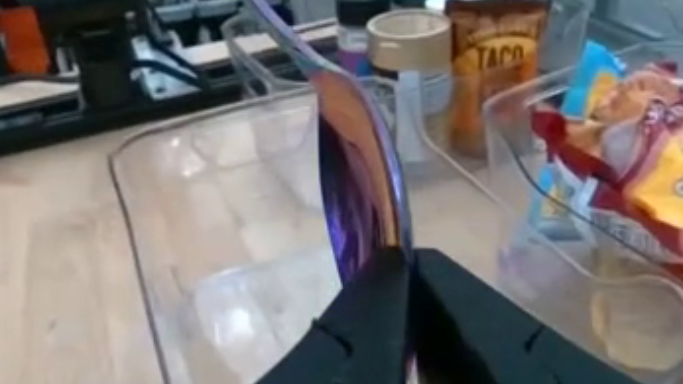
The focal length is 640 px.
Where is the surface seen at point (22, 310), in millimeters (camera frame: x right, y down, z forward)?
(-197, 73, 394)

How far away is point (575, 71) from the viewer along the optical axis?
1.220ft

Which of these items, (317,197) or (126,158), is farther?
(126,158)

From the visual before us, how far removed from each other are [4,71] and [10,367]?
2398mm

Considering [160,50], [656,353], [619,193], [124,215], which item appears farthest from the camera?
[160,50]

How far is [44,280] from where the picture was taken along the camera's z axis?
16.38 inches

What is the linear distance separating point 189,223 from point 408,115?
0.17 metres

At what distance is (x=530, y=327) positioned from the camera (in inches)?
2.89

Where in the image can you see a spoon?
(357,180)

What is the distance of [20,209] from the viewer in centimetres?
49.2

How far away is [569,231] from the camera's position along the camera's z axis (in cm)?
34.6

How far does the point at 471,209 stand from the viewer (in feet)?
1.44

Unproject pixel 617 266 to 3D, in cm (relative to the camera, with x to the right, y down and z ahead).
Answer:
(13.7, 3.7, 31.5)

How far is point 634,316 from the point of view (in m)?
0.31

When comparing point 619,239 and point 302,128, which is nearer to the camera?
point 619,239

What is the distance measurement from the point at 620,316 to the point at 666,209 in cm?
9.7

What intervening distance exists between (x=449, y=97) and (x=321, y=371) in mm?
406

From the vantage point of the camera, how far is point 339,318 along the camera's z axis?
0.08 metres
